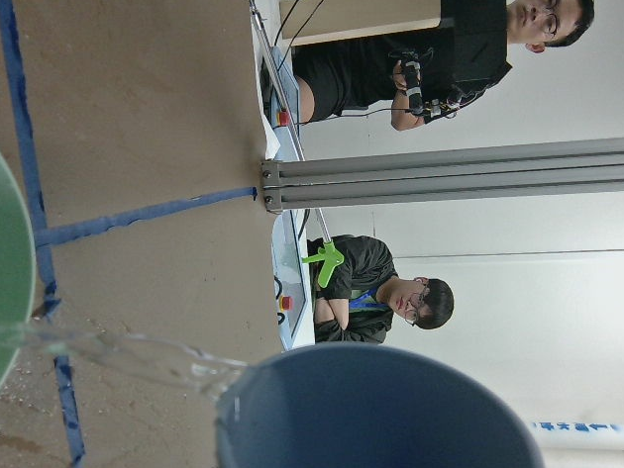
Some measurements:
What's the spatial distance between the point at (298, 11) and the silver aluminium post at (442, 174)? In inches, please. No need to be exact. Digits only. 32
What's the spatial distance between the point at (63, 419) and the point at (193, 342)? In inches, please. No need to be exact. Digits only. 6
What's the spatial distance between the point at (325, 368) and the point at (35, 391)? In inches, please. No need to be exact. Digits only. 6
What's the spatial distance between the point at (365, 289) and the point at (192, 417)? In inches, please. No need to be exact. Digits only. 56
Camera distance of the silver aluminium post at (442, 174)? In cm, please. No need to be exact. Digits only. 55
